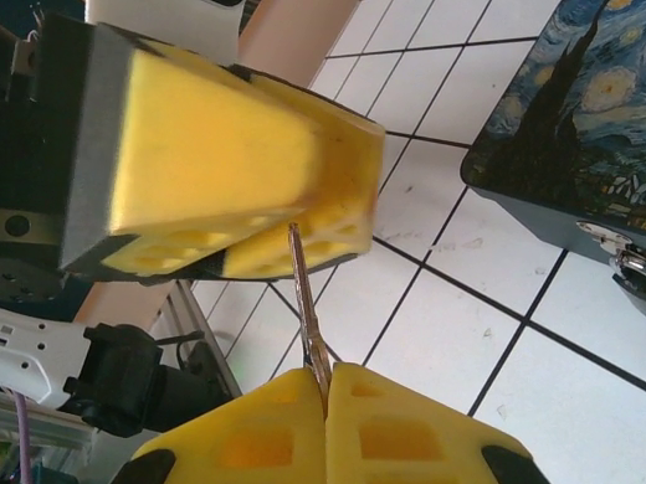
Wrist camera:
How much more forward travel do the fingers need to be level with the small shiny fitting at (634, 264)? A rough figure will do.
~4 inches
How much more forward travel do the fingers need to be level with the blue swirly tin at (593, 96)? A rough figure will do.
~6 inches
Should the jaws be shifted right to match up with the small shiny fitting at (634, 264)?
Yes
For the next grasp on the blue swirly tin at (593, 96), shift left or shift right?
Right
